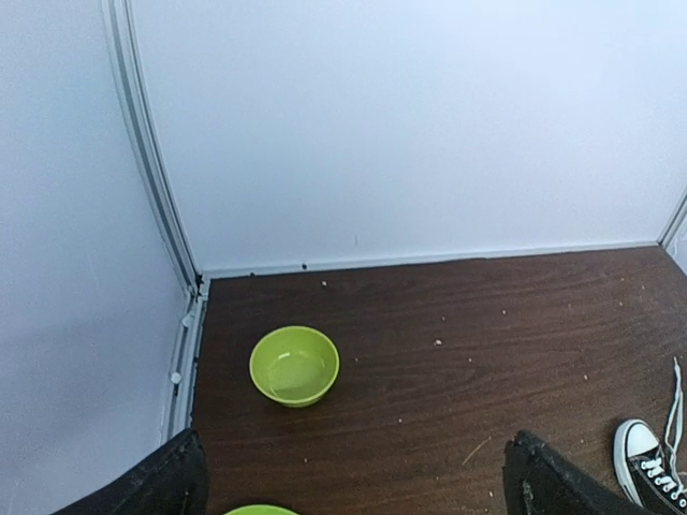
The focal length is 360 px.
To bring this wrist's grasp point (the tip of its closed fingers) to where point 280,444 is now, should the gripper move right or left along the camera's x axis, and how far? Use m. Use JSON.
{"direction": "left", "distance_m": 0.090}

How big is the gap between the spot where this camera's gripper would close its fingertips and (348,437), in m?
0.36

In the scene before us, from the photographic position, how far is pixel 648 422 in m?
0.40

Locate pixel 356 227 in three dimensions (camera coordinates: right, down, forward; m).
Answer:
(0.007, -0.070, 0.620)

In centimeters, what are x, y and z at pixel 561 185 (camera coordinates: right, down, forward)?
(40.3, -16.0, 60.4)

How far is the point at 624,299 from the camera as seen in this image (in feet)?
1.93

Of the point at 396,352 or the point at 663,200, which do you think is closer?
the point at 396,352

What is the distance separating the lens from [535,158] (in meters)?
0.56

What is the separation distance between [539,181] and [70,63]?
726 mm

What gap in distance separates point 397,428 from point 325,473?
0.11 meters

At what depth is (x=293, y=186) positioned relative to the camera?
21.71 inches

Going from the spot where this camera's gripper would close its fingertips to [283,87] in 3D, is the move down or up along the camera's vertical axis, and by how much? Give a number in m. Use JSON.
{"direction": "up", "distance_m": 0.299}

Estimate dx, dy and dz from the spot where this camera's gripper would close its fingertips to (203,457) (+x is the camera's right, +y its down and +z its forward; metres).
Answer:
(-0.047, 0.005, 0.000)

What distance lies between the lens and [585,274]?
0.64m

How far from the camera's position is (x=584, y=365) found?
0.49 metres

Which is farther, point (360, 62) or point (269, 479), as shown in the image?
point (360, 62)

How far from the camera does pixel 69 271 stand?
0.937 ft

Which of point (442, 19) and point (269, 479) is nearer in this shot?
point (269, 479)

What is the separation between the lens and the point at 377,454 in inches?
15.84

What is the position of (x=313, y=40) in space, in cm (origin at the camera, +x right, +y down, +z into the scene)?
(-5.0, -29.7, 40.5)

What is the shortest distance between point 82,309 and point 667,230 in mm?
1230

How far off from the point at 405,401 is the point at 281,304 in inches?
9.87

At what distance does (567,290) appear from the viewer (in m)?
0.61

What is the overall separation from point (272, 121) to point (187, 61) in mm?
150

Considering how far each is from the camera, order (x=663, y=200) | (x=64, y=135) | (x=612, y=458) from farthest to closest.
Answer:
(x=663, y=200) → (x=612, y=458) → (x=64, y=135)

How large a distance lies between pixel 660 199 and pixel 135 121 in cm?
108.9

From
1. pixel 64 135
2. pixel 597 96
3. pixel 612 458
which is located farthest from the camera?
pixel 597 96
